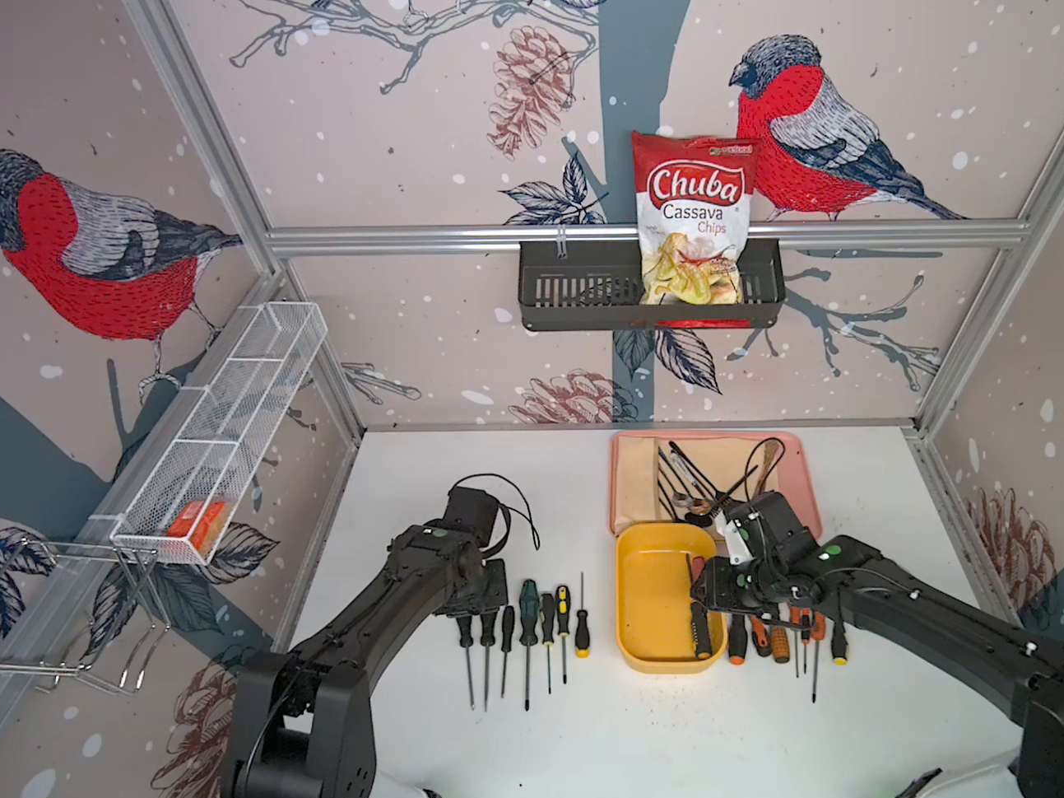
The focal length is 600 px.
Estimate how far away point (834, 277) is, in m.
1.05
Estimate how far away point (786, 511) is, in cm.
67.2
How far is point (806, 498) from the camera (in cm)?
110.5
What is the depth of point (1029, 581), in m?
0.99
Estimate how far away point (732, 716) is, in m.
0.86
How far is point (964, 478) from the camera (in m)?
1.17
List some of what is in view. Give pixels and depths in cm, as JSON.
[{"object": "slim black yellow-capped screwdriver", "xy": [583, 651], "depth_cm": 90.7}, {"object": "large yellow black screwdriver", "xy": [564, 626], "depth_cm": 94.3}, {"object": "green black handle screwdriver", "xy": [528, 640], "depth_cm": 91.7}, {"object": "black orange stubby screwdriver", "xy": [738, 641], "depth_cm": 90.9}, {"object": "black ribbed handle screwdriver", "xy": [506, 646], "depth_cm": 92.1}, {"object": "black yellow screwdriver in box", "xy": [548, 637], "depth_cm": 93.0}]
